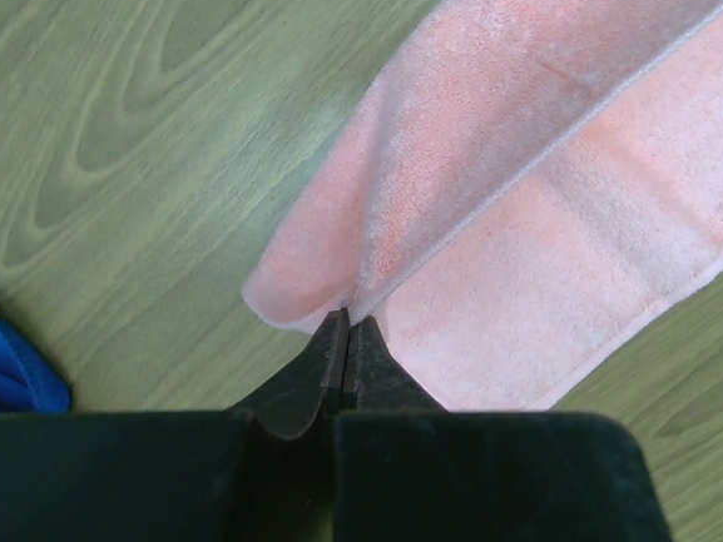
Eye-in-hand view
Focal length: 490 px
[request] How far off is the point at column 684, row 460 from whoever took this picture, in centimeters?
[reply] The point at column 684, row 460 sits 24 centimeters from the camera.
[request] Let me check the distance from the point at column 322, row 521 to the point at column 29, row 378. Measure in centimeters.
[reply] Measured in 3D, the distance from the point at column 322, row 521 to the point at column 29, row 378 is 22 centimeters.
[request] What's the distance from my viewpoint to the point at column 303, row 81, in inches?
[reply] The range from the camera to the point at column 303, row 81 is 8 inches.
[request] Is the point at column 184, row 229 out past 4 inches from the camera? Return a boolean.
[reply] true
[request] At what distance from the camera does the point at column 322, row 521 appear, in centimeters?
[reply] The estimated depth of the point at column 322, row 521 from the camera is 7 centimeters.
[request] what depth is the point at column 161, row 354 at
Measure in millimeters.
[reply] The range from the camera to the point at column 161, row 354 is 239 millimeters.
